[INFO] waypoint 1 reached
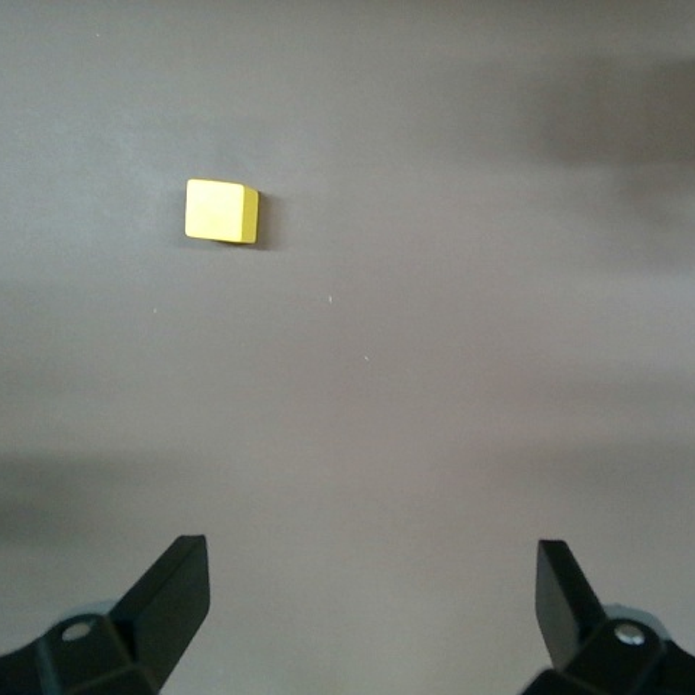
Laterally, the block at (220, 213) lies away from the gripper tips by 15.4 centimetres left.
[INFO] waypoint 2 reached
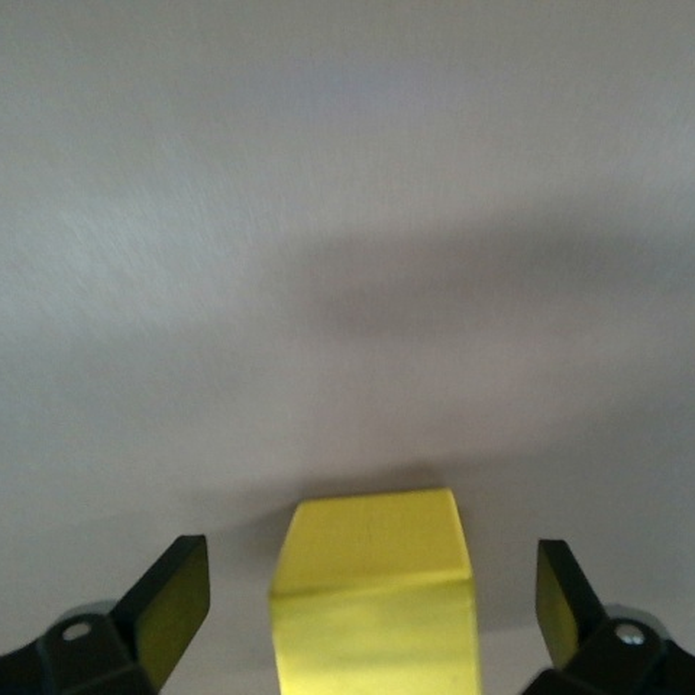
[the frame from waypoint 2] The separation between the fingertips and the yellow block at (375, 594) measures 3.3 centimetres.
